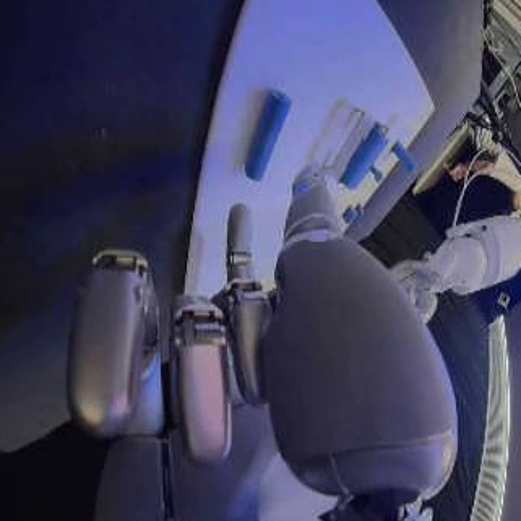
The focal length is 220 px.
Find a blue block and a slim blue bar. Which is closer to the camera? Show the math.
Blue block: pixel (369, 153), depth ≈ 19.4 cm
Slim blue bar: pixel (266, 132), depth ≈ 12.1 cm
Comparison: 12.1 < 19.4
Answer: slim blue bar
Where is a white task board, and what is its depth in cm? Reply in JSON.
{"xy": [304, 31], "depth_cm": 9.6}
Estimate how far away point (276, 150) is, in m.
0.160
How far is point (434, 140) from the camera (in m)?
0.439
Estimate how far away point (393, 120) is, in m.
0.232
